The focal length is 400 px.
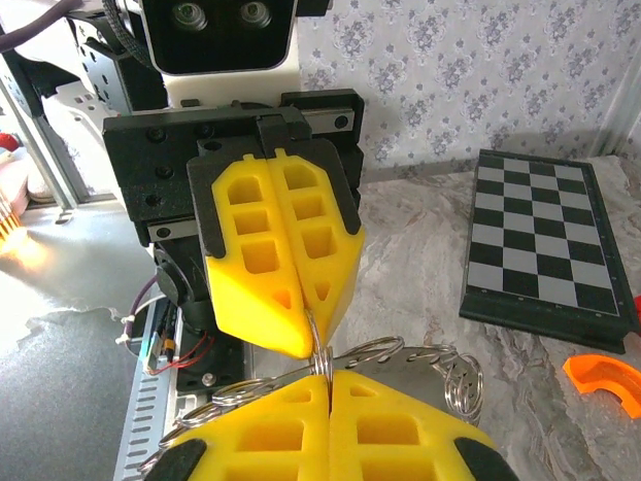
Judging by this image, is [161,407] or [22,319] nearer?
[161,407]

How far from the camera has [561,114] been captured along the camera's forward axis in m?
0.755

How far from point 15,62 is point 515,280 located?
1.869 feet

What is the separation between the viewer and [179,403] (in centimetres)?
41.5

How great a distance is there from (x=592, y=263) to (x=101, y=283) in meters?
0.636

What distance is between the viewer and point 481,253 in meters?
0.508

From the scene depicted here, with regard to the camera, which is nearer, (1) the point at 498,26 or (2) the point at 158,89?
(2) the point at 158,89

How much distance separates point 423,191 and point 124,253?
1.596 feet

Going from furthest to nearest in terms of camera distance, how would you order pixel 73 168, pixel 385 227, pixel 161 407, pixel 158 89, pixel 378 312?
pixel 73 168 > pixel 385 227 > pixel 378 312 > pixel 161 407 > pixel 158 89

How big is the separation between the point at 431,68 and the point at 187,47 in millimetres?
623

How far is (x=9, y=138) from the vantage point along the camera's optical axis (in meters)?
0.808

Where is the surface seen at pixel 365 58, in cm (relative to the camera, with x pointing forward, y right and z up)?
(63.1, 7.0, 28.7)

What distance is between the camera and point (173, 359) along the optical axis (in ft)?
1.472

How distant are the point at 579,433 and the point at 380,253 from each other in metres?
0.304

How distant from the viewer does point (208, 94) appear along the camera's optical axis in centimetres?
16.5

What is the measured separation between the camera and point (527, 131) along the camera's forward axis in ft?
2.522

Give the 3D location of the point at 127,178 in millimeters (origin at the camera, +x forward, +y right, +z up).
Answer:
(148, -71, 23)

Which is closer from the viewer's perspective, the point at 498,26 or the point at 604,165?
the point at 498,26

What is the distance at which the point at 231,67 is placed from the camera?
0.441 ft

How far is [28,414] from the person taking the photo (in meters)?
0.410

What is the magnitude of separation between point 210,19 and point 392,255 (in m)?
0.480

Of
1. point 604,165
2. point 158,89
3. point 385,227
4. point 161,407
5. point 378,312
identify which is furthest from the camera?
point 604,165

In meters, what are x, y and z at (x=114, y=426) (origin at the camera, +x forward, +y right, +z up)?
(0.398, -0.205, -0.186)
